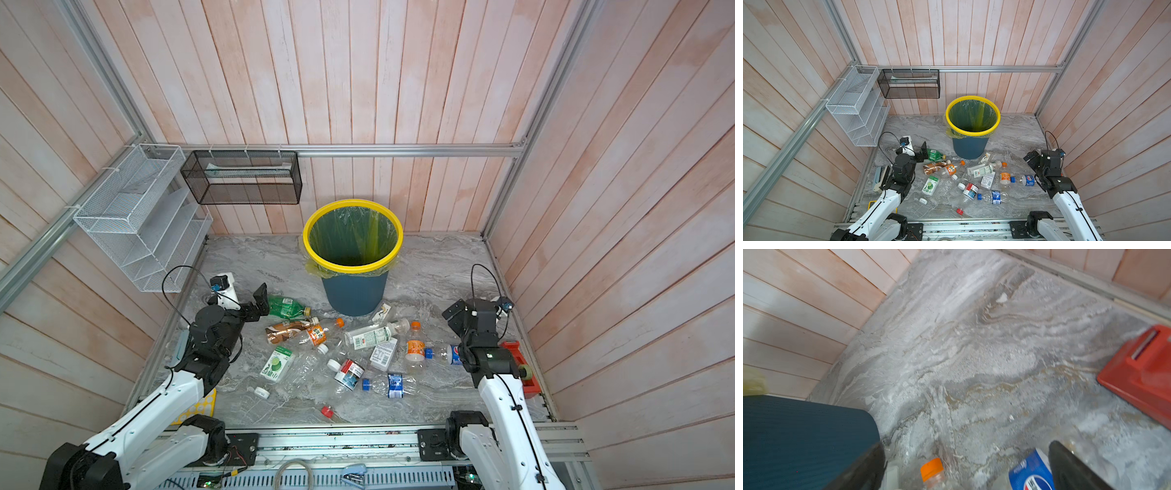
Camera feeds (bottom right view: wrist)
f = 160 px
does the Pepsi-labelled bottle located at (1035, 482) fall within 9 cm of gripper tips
No

